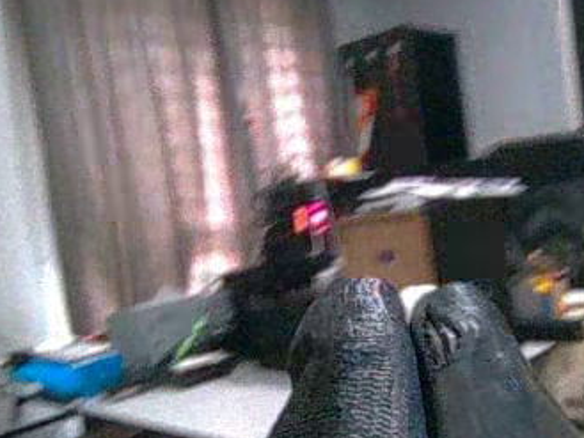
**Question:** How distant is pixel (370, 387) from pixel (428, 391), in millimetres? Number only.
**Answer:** 9

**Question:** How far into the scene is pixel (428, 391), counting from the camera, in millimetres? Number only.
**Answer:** 74

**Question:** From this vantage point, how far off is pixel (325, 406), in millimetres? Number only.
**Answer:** 68

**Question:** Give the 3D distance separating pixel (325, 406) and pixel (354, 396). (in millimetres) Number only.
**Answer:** 3

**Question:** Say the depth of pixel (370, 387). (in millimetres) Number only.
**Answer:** 69

